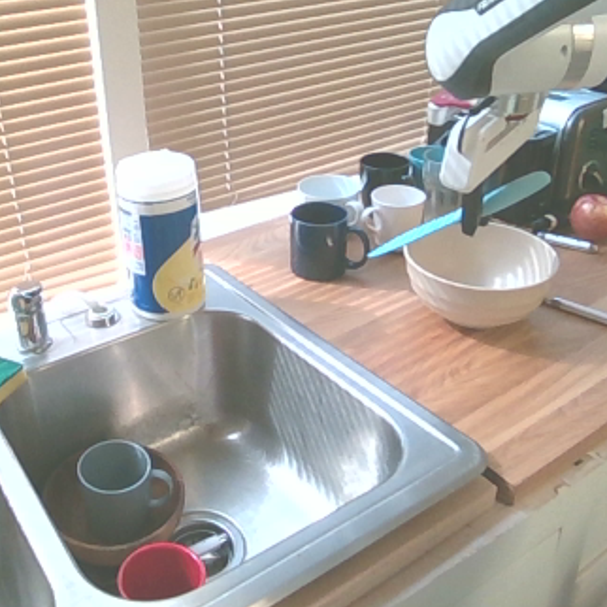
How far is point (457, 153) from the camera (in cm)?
79.8
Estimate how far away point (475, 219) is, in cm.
90.5
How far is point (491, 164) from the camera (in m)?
0.845
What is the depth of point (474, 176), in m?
0.814
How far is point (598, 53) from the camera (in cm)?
67.7
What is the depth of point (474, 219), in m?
0.907
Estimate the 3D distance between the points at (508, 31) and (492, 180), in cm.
32.7
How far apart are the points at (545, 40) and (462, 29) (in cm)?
7.6
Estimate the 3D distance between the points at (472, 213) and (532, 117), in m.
0.136
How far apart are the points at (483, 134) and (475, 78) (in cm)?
13.5
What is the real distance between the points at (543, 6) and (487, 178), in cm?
33.7
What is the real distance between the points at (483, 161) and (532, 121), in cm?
13.7
